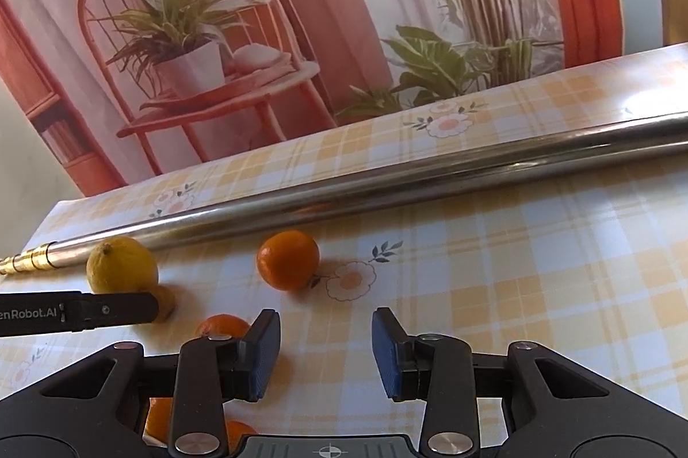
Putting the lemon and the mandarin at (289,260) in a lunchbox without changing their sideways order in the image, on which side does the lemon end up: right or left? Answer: left
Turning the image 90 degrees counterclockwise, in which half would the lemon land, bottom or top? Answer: bottom
